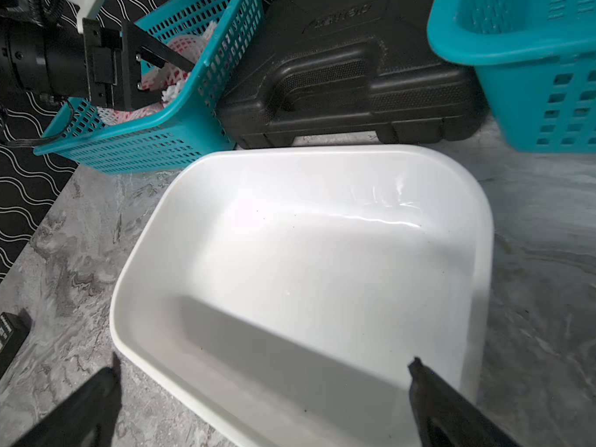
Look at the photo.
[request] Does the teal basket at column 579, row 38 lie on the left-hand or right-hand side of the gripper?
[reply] Right
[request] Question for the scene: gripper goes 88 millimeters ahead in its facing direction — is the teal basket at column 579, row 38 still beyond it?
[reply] No
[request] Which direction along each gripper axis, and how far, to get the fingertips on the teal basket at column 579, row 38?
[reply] Right by 109 millimeters, up by 94 millimeters and forward by 57 millimeters
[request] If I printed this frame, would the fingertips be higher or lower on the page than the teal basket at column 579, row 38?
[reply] Lower
